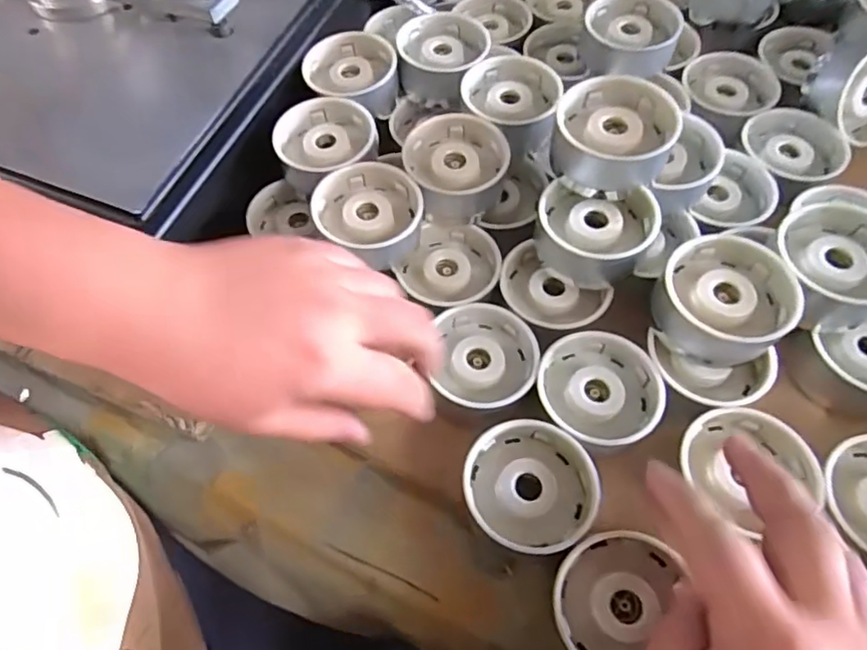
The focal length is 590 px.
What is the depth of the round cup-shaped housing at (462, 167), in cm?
38.2
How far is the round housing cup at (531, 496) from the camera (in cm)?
31.4
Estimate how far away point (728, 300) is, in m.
0.309
